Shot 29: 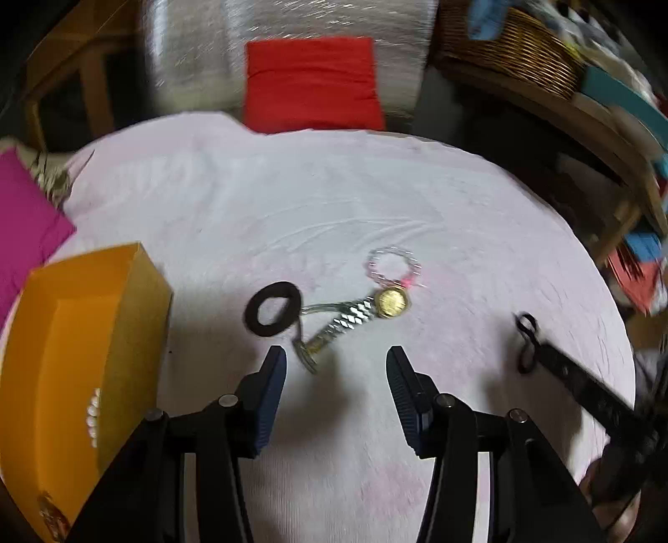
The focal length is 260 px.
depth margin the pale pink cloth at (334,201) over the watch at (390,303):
96 mm
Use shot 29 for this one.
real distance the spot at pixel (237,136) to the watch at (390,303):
455 mm
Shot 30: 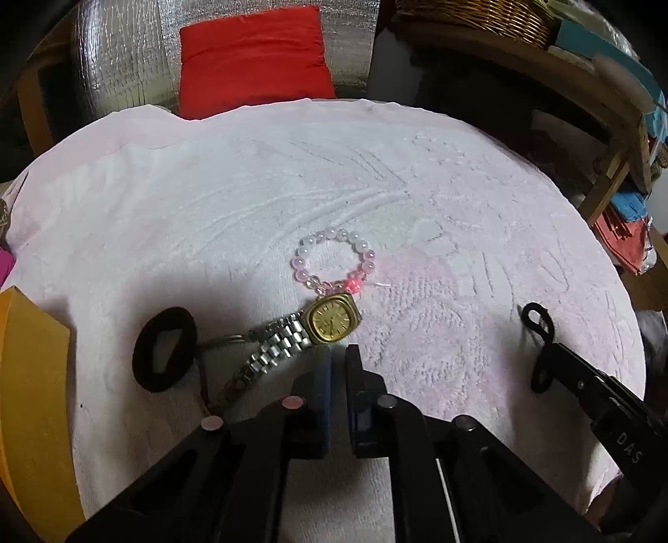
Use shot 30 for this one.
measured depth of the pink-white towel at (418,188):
218 mm
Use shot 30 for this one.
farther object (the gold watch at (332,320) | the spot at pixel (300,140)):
the spot at pixel (300,140)
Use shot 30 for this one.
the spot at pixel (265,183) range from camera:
206 mm
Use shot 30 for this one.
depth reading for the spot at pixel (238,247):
160 mm
